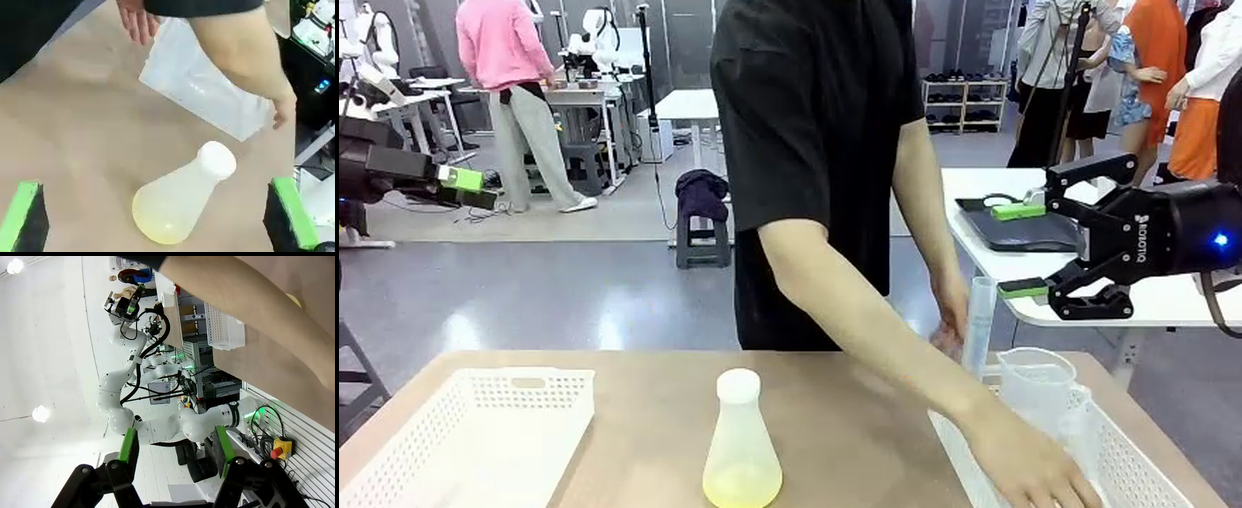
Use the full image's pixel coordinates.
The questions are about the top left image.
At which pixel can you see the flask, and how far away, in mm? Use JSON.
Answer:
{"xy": [182, 193], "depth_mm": 540}

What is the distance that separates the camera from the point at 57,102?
0.669 meters

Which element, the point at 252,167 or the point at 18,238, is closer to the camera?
the point at 18,238

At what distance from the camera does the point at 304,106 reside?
295.7cm

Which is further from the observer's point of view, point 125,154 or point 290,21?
point 290,21

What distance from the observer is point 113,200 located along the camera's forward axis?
1.967 ft

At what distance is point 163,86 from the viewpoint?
82.0 cm

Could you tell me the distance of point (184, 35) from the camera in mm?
762

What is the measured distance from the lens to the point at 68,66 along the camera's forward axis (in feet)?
2.433

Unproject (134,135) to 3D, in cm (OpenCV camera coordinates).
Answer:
(-5.8, 1.8, 71.3)

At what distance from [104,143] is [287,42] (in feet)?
5.611

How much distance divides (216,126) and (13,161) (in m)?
0.452

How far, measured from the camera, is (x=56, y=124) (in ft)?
2.089

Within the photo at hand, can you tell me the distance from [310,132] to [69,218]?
266.1 centimetres

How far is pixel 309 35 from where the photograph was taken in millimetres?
1940

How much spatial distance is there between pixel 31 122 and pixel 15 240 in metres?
0.524

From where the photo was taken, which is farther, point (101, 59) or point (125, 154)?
point (101, 59)

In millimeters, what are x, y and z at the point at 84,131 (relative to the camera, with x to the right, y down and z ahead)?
(-137, 11, 661)
